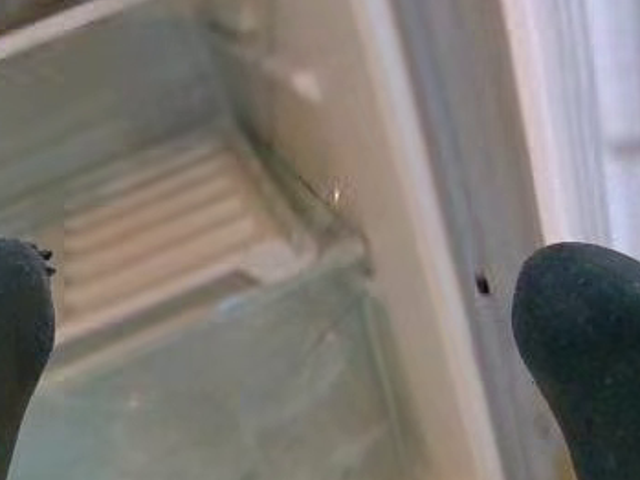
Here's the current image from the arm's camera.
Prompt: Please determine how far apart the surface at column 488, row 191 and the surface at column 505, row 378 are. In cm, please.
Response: around 11.1 cm

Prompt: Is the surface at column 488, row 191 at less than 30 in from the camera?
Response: yes

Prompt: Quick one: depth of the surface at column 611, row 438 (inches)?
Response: around 3.3 in

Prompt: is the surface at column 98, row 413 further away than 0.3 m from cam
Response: yes

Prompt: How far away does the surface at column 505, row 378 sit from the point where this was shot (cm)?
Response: around 36.5 cm

